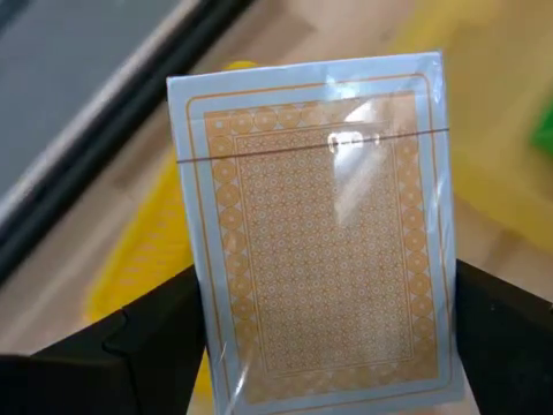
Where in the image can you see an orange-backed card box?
[320, 231]

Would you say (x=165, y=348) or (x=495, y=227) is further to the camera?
(x=495, y=227)

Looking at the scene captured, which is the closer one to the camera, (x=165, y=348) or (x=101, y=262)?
(x=165, y=348)

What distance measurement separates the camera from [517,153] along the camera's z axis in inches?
9.23

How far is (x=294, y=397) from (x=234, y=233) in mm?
42

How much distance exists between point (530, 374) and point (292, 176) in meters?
0.06

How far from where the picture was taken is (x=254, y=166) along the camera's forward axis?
8.4cm

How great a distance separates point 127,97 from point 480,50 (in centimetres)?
23.7

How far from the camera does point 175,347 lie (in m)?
0.08

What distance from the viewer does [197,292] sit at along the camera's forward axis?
8.8 cm

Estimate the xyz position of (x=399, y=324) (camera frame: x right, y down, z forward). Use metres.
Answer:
(0.029, 0.027, 0.086)

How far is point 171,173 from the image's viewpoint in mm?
246

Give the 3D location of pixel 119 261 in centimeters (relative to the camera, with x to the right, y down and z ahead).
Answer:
(-10.1, 3.4, 24.2)

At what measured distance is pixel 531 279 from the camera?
22.3cm

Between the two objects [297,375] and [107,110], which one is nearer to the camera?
[297,375]

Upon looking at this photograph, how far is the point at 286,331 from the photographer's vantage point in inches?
3.41

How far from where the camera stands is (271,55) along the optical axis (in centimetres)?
25.9

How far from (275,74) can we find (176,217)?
17.4 centimetres
